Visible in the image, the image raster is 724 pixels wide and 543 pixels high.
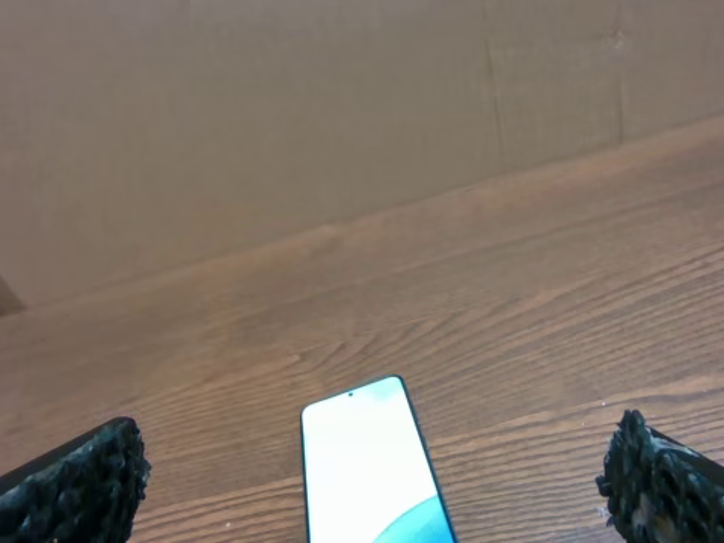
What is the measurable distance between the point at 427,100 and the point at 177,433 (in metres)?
0.430

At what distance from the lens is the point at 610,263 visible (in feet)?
1.288

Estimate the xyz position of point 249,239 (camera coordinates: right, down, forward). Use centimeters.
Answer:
(-14.4, -4.2, 64.0)

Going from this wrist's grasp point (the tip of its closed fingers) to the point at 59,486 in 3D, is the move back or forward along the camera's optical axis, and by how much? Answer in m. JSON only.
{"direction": "back", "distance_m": 0.021}

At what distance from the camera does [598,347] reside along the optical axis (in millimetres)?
320

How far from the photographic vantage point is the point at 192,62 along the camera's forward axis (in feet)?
1.788

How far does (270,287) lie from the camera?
53.1cm

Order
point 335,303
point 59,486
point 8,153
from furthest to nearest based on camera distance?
point 8,153 → point 335,303 → point 59,486

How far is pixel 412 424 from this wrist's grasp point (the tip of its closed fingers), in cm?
21.6

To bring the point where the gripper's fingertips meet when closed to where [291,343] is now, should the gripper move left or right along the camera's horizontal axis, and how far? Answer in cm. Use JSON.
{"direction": "left", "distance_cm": 6.4}

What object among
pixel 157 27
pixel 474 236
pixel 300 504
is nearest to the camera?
pixel 300 504

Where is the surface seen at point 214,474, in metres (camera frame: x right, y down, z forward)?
(-0.097, 0.135, 0.329)

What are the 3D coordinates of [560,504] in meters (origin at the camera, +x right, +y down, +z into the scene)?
(0.100, 0.118, 0.241)

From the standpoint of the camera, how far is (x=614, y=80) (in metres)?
0.554

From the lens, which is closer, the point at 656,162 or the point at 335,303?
the point at 335,303

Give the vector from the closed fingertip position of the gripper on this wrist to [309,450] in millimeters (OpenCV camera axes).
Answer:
(-36, 79, 215)

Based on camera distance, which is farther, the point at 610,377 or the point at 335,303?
the point at 335,303

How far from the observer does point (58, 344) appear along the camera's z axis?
56.8cm

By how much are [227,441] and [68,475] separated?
11.64 inches

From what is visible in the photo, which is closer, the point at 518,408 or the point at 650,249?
the point at 518,408

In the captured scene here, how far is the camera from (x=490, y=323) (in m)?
0.373

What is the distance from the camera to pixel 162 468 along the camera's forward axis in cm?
35.0

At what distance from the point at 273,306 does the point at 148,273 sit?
0.259 metres

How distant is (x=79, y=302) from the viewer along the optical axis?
0.653 meters

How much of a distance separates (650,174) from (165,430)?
519 millimetres

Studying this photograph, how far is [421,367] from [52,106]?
51.3cm

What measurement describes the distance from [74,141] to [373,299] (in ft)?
1.343
